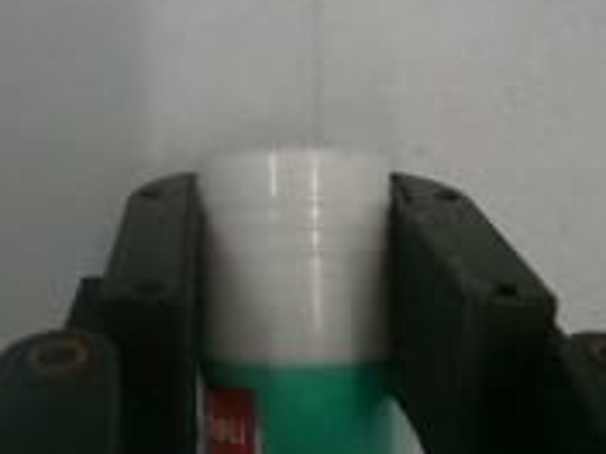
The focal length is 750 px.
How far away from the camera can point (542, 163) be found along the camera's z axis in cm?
12.0

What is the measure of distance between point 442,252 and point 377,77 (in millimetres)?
50

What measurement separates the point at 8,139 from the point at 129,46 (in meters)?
0.023

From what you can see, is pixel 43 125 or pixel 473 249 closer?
pixel 473 249

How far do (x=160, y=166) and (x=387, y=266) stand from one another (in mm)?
44

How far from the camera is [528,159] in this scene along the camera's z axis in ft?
0.391

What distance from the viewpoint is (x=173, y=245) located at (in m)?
0.074

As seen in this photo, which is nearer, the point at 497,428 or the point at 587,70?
the point at 497,428

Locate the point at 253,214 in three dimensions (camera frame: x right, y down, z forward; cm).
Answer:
(-0.5, -0.1, 7.6)

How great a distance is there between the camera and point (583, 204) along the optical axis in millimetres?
120

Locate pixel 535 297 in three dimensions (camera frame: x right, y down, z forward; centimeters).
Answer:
(2.0, 0.6, 6.8)

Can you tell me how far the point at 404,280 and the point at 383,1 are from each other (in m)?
0.055

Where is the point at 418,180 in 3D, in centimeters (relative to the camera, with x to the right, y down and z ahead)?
(1.3, -0.6, 9.0)

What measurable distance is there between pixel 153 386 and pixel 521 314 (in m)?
0.034

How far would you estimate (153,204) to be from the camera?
82mm

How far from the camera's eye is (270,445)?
0.075 m

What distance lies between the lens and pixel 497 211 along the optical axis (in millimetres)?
118

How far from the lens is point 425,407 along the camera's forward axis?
0.251ft

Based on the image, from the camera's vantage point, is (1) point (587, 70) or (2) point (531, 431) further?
(1) point (587, 70)

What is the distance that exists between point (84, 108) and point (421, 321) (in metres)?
0.062

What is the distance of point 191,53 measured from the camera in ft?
0.371
